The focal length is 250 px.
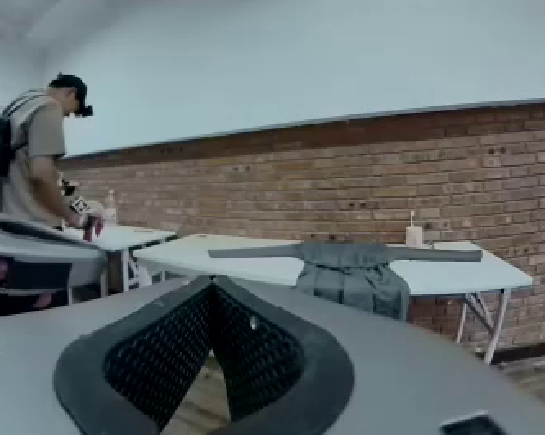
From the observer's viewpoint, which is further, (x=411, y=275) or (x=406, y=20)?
(x=406, y=20)

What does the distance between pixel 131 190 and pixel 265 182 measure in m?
1.204

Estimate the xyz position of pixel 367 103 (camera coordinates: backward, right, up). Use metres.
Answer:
(-1.163, 0.500, 0.546)

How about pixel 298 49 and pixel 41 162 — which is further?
pixel 298 49

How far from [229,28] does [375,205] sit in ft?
4.623

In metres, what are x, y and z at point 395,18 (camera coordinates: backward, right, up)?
(-1.032, 0.721, 0.993)

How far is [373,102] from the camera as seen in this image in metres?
1.152

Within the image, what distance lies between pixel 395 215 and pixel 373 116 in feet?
1.758

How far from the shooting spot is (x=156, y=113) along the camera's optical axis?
1.555m

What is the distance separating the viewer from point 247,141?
1.519 m

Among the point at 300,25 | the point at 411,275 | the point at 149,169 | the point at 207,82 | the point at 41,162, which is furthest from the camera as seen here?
the point at 149,169

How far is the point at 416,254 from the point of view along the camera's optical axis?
3.708 ft

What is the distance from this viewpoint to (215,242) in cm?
144.2

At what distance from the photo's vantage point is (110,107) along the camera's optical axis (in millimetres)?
1706

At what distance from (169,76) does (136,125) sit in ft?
1.564

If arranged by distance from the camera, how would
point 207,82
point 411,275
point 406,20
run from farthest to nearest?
point 207,82 → point 406,20 → point 411,275

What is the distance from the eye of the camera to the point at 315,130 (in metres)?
1.390

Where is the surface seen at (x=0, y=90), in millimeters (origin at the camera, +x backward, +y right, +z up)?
(-1648, -3385, 1436)

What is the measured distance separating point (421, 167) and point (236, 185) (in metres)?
1.073

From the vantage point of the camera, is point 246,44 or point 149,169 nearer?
point 246,44

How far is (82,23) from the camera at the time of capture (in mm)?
1749

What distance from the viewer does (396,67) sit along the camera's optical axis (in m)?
1.088

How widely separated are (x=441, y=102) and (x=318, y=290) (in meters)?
1.041
